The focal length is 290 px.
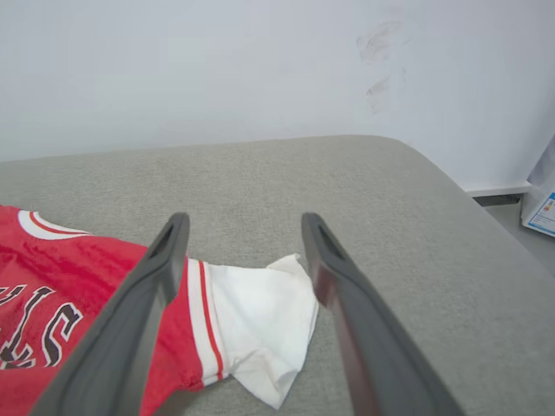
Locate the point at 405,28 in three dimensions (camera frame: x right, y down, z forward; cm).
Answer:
(24.1, -34.1, 55.1)

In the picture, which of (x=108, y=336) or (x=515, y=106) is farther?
(x=515, y=106)

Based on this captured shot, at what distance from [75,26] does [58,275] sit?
48.2 cm

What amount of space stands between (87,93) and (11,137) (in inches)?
8.62

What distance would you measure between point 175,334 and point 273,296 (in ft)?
0.25

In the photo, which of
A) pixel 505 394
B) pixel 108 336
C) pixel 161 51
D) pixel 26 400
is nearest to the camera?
pixel 108 336

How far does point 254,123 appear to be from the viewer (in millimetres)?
617

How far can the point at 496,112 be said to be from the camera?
0.70 m

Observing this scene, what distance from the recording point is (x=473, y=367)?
206 millimetres

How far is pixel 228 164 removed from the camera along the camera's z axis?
38.6 centimetres

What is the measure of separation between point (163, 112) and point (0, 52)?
316 millimetres

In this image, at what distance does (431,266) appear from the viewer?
269 mm

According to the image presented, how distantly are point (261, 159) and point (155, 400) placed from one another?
0.32 metres

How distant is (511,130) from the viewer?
73.7 cm

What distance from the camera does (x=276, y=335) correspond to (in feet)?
0.66

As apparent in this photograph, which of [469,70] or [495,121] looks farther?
[495,121]

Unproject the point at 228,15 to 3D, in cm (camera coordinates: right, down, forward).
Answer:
(-8.8, -34.4, 48.5)

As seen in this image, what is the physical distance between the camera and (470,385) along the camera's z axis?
0.646 ft

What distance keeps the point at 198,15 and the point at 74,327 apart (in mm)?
521

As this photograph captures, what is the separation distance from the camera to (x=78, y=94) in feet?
1.68

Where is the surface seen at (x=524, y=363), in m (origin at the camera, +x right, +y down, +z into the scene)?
(0.173, 0.109, 0.209)

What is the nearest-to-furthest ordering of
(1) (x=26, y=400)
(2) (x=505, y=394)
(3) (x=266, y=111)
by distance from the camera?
(1) (x=26, y=400) → (2) (x=505, y=394) → (3) (x=266, y=111)

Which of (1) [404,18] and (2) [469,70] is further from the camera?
(2) [469,70]
